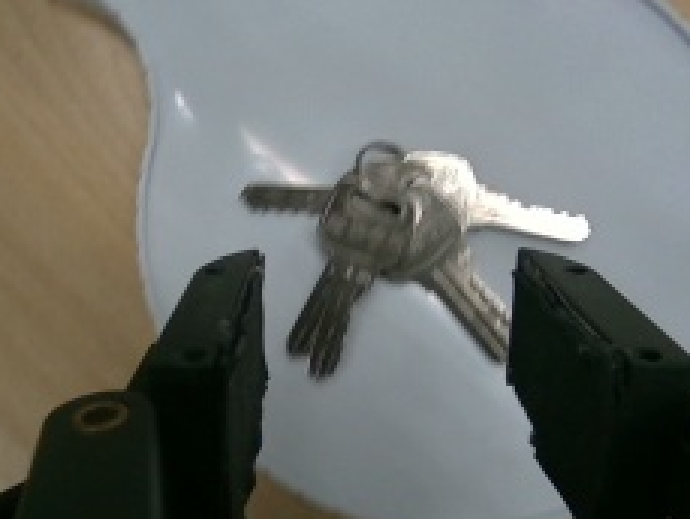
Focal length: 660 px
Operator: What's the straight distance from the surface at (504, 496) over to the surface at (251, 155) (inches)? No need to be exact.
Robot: 4 inches
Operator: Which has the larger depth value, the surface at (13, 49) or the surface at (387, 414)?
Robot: The surface at (13, 49)
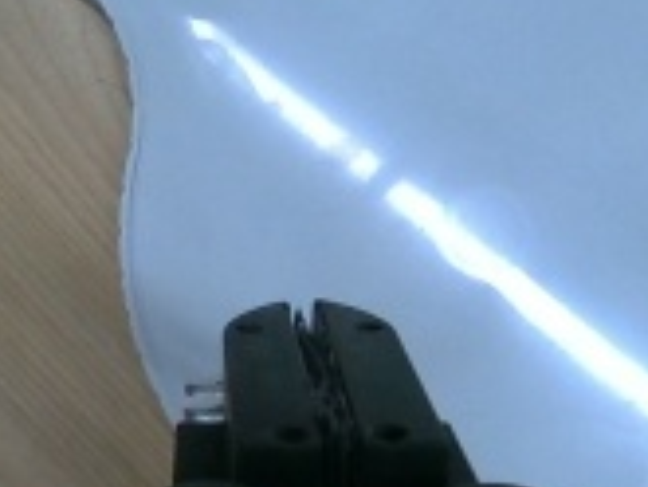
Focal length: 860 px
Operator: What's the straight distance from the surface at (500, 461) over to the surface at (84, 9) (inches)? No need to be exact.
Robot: 6 inches
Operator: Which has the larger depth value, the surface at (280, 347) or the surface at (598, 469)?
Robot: The surface at (598, 469)
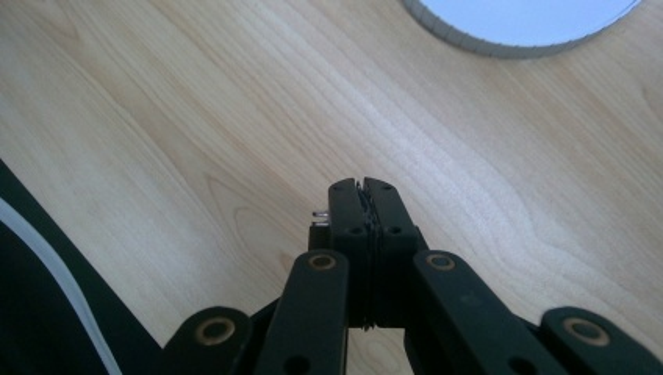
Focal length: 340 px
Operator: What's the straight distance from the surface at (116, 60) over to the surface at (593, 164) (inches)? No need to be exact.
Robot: 13 inches
